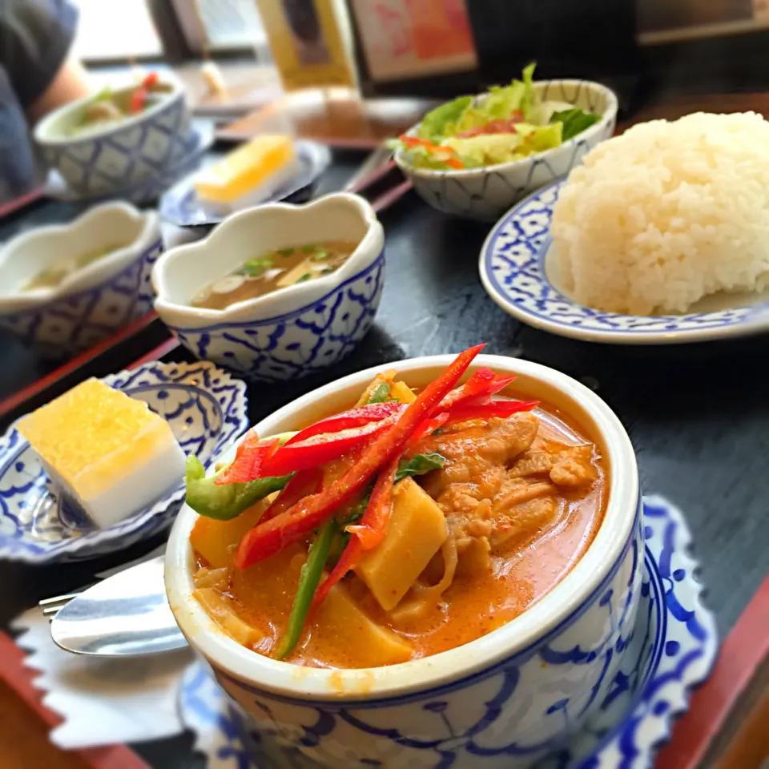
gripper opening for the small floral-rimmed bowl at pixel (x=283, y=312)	9.0cm
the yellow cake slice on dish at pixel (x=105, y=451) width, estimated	4.4cm
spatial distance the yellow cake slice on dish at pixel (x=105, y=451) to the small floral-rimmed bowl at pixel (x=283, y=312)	8.3cm
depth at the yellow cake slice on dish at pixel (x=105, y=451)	39.9cm
